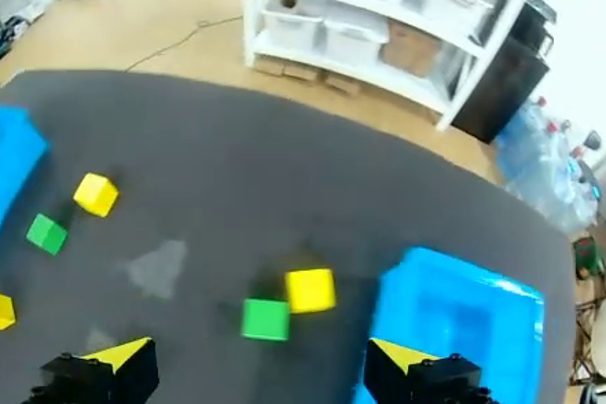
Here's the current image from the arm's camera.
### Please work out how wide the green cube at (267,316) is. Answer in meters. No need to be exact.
0.03 m

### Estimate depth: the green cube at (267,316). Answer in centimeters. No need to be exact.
21 cm

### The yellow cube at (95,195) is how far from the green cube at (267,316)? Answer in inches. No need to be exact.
8 in

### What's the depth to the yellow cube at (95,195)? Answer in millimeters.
247 mm

